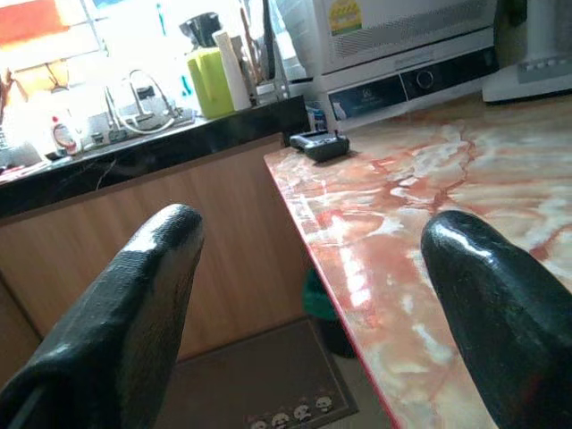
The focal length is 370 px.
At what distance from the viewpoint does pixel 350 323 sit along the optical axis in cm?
24.1

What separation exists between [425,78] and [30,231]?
112.4 centimetres

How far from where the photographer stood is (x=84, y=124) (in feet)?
4.268

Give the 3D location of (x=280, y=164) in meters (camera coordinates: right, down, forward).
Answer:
(-0.015, -0.095, 0.726)

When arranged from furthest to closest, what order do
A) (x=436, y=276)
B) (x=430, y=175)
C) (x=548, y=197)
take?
1. (x=430, y=175)
2. (x=548, y=197)
3. (x=436, y=276)

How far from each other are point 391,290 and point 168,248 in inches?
8.54

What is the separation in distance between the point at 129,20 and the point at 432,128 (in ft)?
3.543

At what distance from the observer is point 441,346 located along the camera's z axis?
8.09 inches

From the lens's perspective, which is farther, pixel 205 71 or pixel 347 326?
pixel 205 71

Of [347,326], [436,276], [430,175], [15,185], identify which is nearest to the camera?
[436,276]

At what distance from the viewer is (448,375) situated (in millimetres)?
186

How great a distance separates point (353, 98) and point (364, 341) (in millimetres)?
812

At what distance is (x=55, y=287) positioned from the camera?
1036 mm

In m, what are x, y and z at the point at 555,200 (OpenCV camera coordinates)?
(0.241, -0.010, 0.323)

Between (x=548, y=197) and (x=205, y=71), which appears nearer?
(x=548, y=197)

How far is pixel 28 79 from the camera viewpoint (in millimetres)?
1225

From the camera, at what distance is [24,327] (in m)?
1.058

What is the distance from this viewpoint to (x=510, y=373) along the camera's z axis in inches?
2.56

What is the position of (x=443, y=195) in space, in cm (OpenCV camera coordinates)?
(17.1, -1.9, 39.6)

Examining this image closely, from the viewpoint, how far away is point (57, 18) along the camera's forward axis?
3.866 ft

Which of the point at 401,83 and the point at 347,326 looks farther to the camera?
the point at 401,83

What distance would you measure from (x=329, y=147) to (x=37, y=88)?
1.140 metres

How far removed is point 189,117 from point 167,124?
0.084 metres
